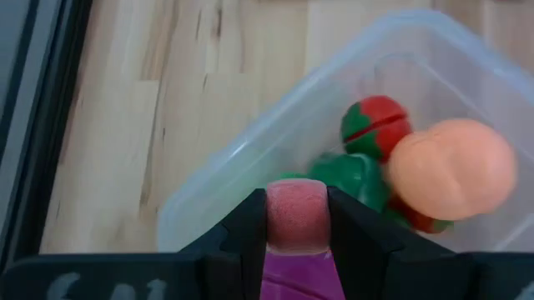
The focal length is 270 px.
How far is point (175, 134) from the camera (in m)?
0.240
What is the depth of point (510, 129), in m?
0.185
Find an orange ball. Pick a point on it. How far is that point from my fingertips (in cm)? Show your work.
Where the fingertips would meet: pixel (294, 200), depth ≈ 11.0 cm
Orange ball: pixel (453, 169), depth ≈ 12.3 cm
Forward = object depth - fingertip depth = 12.3 - 11.0 = 1.3 cm
Right of the fingertips ≈ 7.4 cm
Down from the fingertips ≈ -1.1 cm
Distance = √(forward² + right² + down²) = √(1.3² + 7.4² + (-1.1)²) = 7.6 cm
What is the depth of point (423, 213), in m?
0.136
